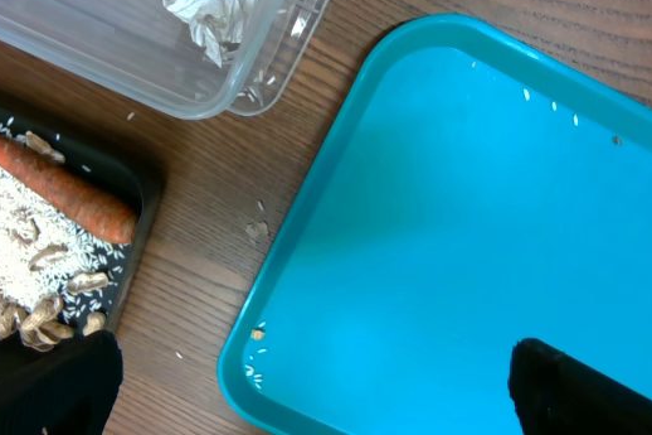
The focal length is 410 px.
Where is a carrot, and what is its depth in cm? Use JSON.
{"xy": [87, 206], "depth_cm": 25.1}
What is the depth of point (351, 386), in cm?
30.3
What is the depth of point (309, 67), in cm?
24.5
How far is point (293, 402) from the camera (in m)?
0.312
